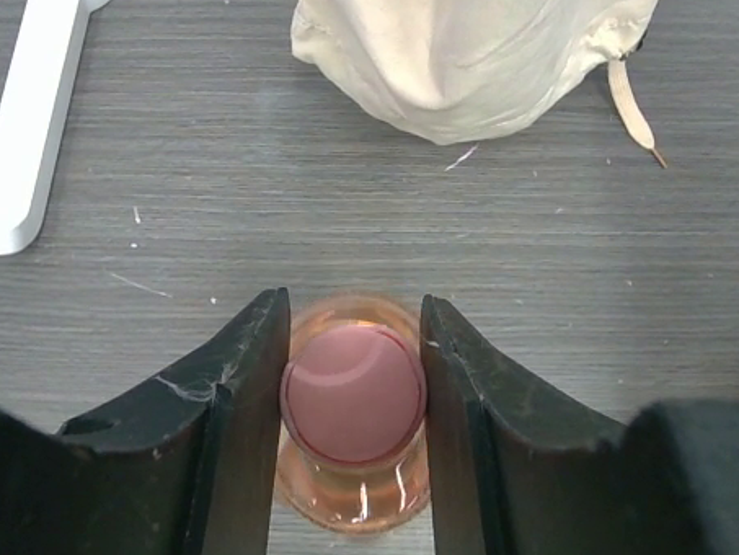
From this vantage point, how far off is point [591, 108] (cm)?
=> Looks like 36.8 cm.
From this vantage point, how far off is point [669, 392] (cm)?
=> Looks like 33.5 cm.
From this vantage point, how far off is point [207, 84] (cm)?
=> Looks like 37.2 cm.
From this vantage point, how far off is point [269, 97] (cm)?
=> Looks like 37.0 cm.
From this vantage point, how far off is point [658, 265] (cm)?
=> Looks like 34.9 cm.
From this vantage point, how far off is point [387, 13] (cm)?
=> Looks like 22.0 cm.
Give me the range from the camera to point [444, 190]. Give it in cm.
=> I'd say 35.8 cm.
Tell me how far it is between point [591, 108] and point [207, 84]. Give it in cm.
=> Best guess: 22.6 cm.
